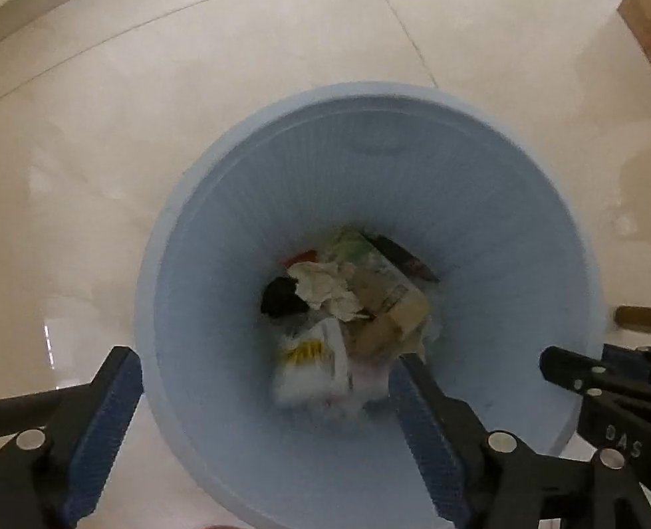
[INFO] the point at (79, 8) depth (meters): 0.479
[INFO] the point at (131, 92) / the point at (83, 72) distance (meters): 0.092
[INFO] the point at (478, 5) distance from lens (meters): 0.449
[INFO] the point at (25, 338) range from camera (meters): 0.430
[INFO] the point at (83, 72) camera range (meters): 0.470
[INFO] the point at (146, 61) to the point at (46, 371) dist (meters): 0.411
[INFO] the point at (79, 8)–the point at (478, 5) distance (meters): 0.563
[INFO] the point at (146, 61) depth (from camera) (meters): 0.470
